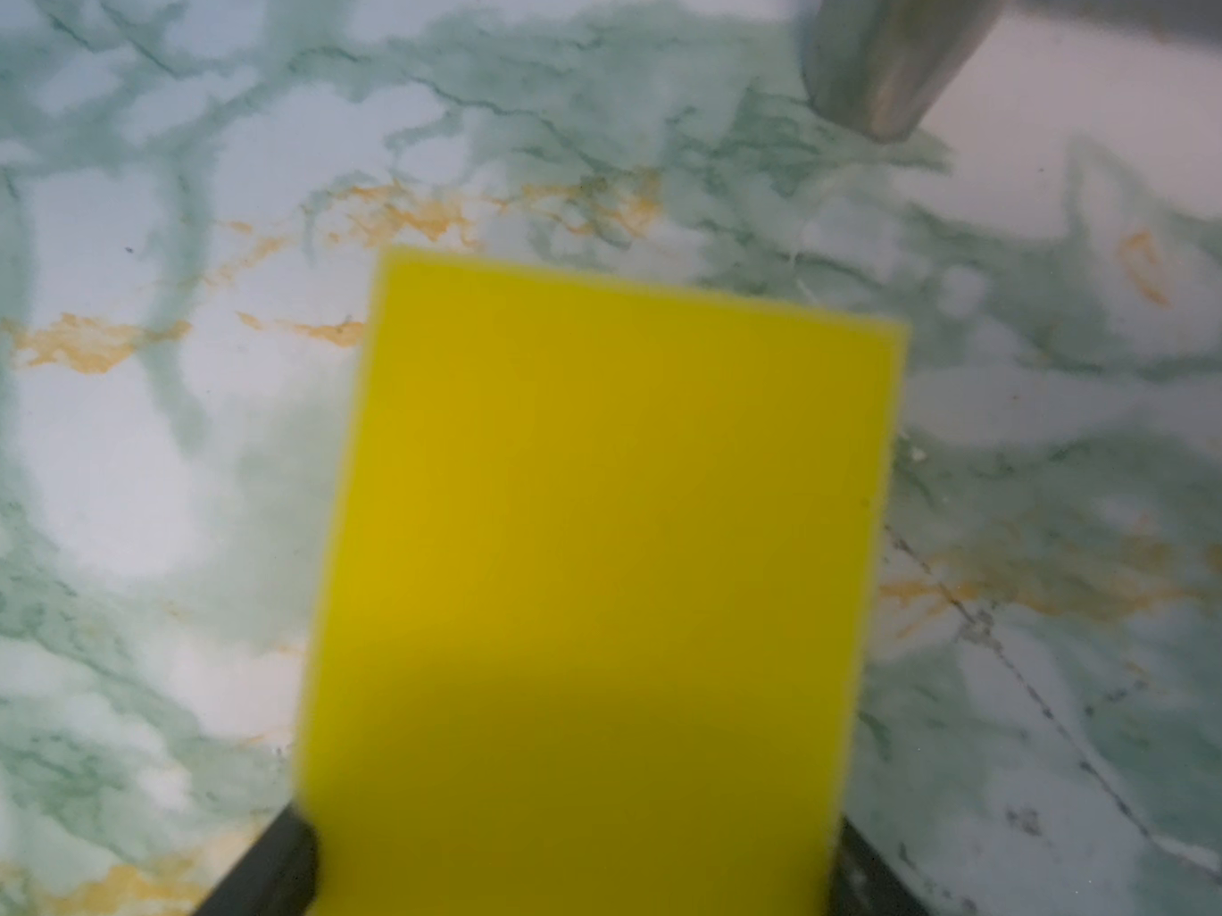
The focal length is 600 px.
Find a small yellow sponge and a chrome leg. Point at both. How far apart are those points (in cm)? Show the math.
Small yellow sponge: at (574, 736), depth ≈ 7.5 cm
Chrome leg: at (926, 19), depth ≈ 8.2 cm
Difference in the image plane ≈ 10.1 cm
Depth difference = 8.2 − 7.5 = 0.7 cm
Distance = √(difference in the image plane² + depth difference²) = √(10.1² + 0.7²) = 10.1 cm
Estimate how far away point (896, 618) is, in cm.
9.9
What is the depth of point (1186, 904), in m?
0.092
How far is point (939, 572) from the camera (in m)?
0.099
